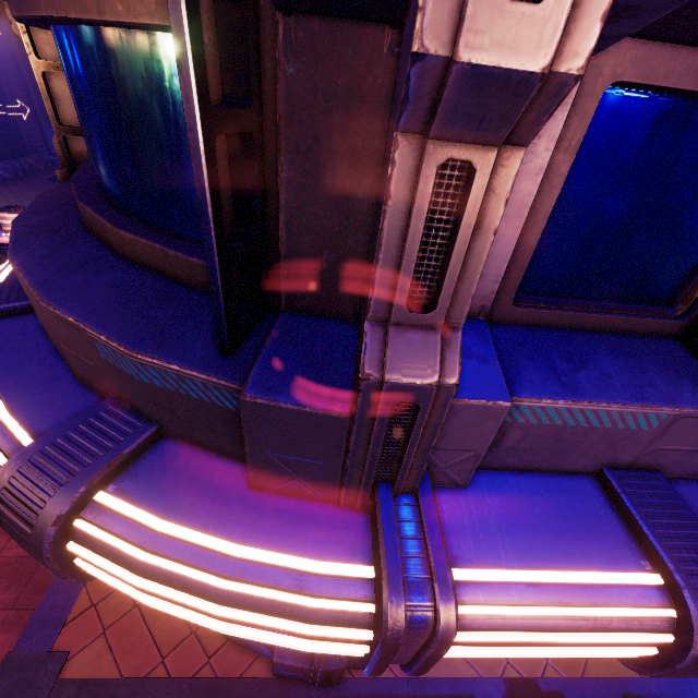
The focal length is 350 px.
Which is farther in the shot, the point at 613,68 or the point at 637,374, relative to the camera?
the point at 637,374

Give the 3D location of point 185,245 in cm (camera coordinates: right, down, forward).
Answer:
(-102, -65, 219)

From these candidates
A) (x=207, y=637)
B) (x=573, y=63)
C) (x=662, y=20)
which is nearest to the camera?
(x=573, y=63)

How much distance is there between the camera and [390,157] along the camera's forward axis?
107 cm

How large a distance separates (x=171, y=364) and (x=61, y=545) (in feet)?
3.62

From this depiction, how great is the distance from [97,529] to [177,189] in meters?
1.94

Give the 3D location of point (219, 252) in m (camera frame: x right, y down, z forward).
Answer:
(-0.57, -0.43, 1.54)

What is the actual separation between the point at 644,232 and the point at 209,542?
3.00 m

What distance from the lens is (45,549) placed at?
1.76 m

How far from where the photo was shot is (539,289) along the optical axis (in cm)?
230

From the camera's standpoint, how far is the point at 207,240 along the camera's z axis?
1.50 metres

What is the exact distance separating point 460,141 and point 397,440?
1.25m

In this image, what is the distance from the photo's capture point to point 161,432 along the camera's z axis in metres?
2.25

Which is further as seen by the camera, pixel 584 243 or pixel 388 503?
pixel 584 243

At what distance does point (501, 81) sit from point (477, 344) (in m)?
1.32

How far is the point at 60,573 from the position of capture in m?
1.87

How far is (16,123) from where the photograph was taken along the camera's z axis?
2259 centimetres

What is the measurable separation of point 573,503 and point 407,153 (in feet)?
7.45

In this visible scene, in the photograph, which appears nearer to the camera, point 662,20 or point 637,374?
point 662,20

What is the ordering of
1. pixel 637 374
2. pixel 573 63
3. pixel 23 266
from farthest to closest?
pixel 23 266
pixel 637 374
pixel 573 63

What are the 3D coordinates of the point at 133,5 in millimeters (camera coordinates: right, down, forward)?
(-893, -1422, 1447)

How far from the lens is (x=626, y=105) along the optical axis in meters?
1.70

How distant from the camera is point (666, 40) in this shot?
1412 millimetres
